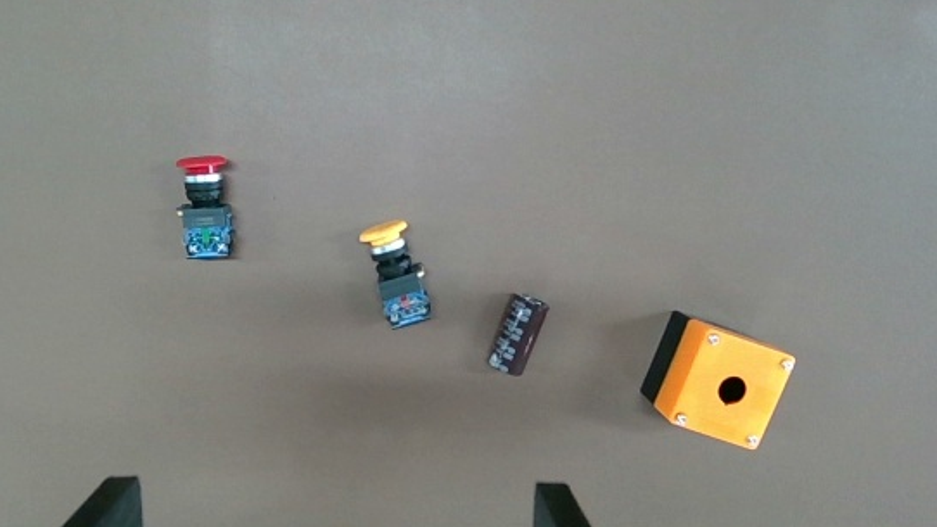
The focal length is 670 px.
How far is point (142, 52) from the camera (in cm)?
52.3
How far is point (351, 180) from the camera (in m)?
0.537
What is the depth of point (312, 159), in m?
0.534
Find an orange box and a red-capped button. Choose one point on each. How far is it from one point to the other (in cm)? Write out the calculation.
Orange box: pixel (716, 380), depth ≈ 49.3 cm
Red-capped button: pixel (208, 165), depth ≈ 50.7 cm
Gap in the image plane ≈ 41.3 cm
Depth gap = 50.7 - 49.3 = 1.4 cm
Distance = √(gap in the image plane² + depth gap²) = √(41.3² + 1.4²) = 41.3 cm
